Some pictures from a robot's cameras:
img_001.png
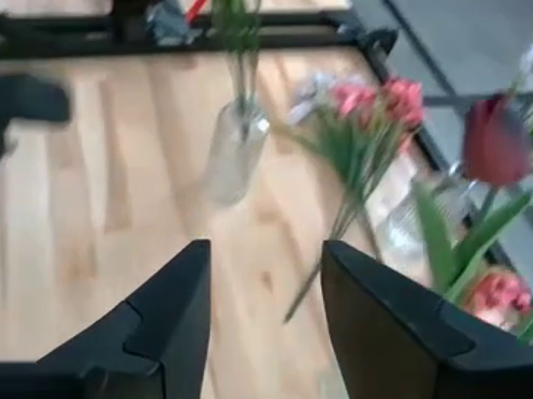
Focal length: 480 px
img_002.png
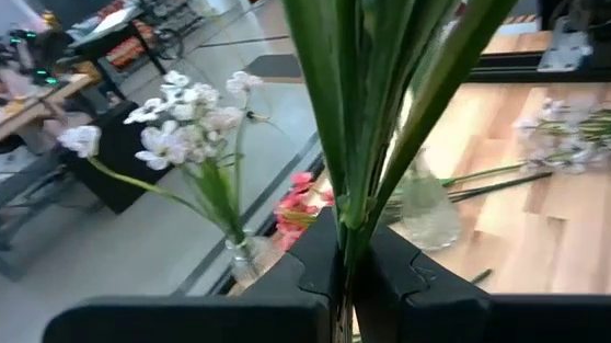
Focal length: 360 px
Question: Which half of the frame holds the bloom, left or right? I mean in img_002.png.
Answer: Left

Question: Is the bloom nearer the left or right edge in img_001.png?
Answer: Right

